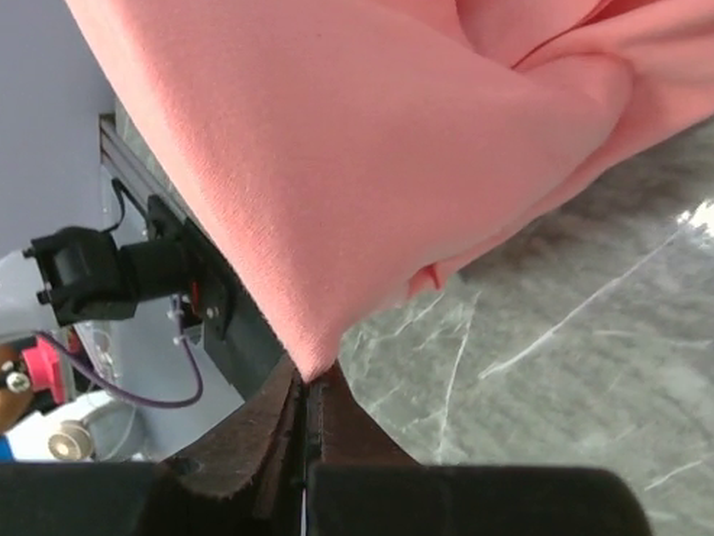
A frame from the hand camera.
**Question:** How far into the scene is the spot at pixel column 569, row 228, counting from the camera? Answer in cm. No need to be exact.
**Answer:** 25

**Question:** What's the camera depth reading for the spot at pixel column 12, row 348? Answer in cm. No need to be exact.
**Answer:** 136

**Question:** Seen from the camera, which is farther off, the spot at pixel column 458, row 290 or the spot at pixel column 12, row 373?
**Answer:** spot at pixel column 12, row 373

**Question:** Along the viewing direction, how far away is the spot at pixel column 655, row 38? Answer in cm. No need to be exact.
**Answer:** 19

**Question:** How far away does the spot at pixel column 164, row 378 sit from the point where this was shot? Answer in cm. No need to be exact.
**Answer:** 79

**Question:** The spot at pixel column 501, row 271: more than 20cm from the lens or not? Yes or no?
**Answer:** Yes

